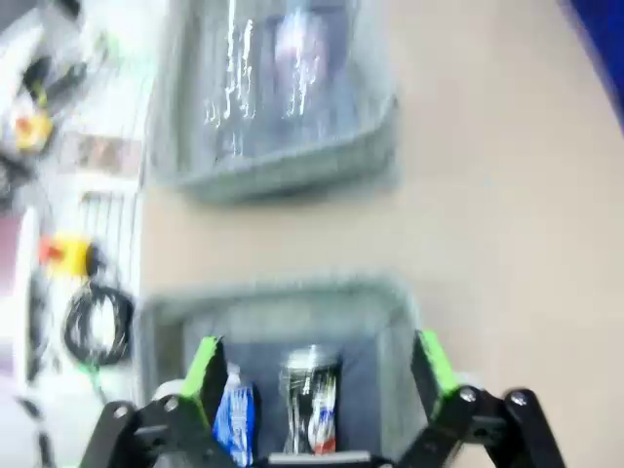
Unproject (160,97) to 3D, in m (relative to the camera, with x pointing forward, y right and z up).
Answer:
(0.324, -0.159, 0.149)

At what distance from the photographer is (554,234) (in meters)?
0.292

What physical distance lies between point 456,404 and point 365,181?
0.267 m

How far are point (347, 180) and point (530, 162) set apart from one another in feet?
0.645

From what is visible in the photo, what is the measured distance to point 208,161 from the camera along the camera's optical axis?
0.362 meters

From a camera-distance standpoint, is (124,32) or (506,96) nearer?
(506,96)

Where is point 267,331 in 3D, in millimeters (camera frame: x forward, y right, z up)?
(315, -41, -84)

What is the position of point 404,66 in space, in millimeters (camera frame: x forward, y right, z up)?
(358, 105, 198)

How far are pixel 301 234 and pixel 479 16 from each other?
0.368 meters

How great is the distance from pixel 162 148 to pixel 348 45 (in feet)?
0.788

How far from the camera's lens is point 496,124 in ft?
1.071

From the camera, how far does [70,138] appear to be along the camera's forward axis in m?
0.606

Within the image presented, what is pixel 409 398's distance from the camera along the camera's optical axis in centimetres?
27.4

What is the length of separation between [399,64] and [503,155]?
6.11 inches

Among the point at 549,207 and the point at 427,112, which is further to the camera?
the point at 427,112

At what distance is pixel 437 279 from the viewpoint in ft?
1.006

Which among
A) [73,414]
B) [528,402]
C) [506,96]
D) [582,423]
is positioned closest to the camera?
[528,402]

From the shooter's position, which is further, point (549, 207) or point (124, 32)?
point (124, 32)

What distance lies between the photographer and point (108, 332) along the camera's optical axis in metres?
0.480

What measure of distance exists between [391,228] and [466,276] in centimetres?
8.4

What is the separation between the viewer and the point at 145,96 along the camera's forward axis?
59.2 cm

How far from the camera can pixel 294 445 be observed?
272 millimetres

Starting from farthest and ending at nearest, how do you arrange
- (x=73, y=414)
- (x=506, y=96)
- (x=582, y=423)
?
(x=73, y=414) → (x=506, y=96) → (x=582, y=423)
